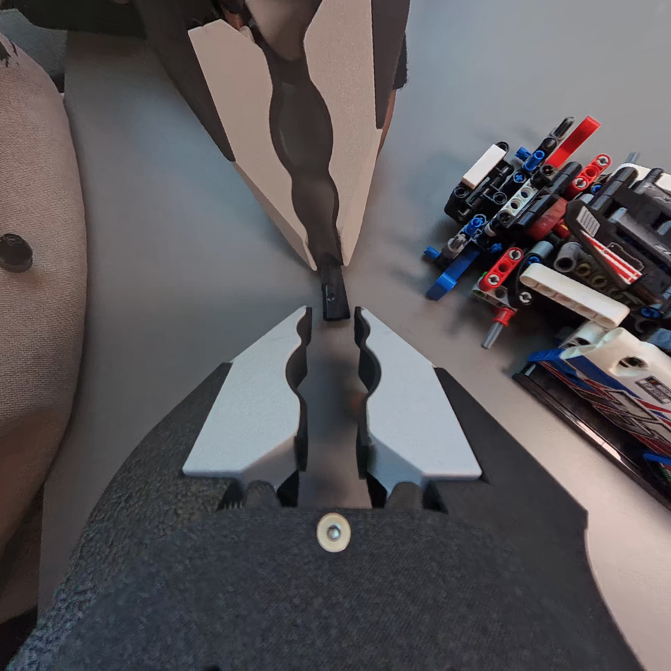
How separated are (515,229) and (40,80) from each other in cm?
29.2

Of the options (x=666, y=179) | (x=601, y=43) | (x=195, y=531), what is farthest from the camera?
(x=601, y=43)

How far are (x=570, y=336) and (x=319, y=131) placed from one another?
17.9cm

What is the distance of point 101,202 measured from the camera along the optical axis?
179mm

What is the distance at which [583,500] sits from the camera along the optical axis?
14.1 centimetres

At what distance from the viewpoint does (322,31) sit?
99 millimetres

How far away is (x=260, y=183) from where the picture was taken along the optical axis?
0.418 ft

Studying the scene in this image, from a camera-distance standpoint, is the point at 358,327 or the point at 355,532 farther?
the point at 358,327

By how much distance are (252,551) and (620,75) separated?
297mm

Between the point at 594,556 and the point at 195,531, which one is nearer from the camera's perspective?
the point at 195,531

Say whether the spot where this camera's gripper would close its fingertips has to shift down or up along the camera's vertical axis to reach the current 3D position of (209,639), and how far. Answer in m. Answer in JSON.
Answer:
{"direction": "down", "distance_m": 0.056}

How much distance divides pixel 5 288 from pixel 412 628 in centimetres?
20.5

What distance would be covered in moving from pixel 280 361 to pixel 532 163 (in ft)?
0.53

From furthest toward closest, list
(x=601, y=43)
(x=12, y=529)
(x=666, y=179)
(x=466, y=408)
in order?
1. (x=601, y=43)
2. (x=12, y=529)
3. (x=666, y=179)
4. (x=466, y=408)

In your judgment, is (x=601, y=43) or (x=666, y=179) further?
(x=601, y=43)

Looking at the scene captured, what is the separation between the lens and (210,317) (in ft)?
0.54

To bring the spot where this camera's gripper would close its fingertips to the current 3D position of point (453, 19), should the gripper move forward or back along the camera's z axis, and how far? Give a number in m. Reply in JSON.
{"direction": "forward", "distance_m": 0.030}

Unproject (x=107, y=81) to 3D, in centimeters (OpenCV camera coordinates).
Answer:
(-15.5, -17.3, 19.1)

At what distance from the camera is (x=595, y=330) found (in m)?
0.12

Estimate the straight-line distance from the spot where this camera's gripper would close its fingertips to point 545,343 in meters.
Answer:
0.12

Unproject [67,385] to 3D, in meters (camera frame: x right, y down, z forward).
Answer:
(-0.147, 0.028, 0.155)

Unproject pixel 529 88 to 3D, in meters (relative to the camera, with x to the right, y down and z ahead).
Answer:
(0.119, -0.152, 0.173)

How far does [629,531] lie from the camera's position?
5.41 inches

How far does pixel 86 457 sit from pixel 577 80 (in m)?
0.36

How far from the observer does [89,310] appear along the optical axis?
0.17 m

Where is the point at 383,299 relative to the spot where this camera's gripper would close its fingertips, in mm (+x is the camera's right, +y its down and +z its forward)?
(28, -6, 9)

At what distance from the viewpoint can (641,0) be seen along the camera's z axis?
17.7 centimetres
